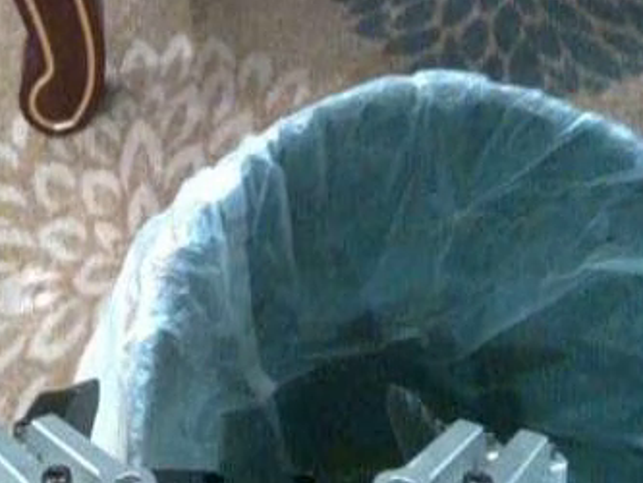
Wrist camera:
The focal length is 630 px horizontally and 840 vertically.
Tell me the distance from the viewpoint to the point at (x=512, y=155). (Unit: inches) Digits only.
10.4
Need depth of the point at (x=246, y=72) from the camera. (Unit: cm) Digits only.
62.4
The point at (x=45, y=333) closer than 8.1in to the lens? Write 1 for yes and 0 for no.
0
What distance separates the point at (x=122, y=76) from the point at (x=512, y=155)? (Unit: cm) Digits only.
46.9
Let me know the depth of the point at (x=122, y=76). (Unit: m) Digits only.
0.623
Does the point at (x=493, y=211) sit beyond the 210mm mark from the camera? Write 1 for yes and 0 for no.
1
